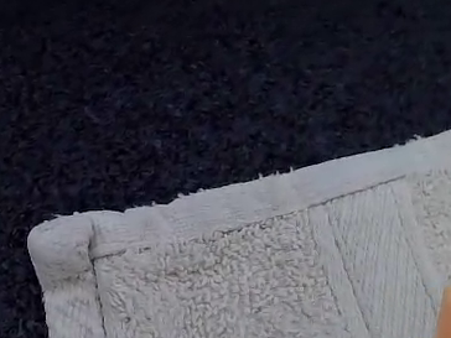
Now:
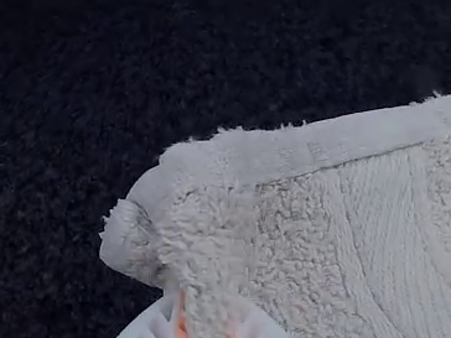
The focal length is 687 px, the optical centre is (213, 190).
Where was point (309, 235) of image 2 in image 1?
moved
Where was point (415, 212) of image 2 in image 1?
moved
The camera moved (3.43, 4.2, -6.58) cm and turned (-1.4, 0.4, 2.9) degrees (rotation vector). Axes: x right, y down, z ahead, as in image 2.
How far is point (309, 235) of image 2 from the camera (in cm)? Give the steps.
Match in image 1: it moved, so can't triangulate
Depth ≈ 13.3 cm
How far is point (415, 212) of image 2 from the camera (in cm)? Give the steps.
Match in image 1: it moved, so can't triangulate
Depth ≈ 14.0 cm
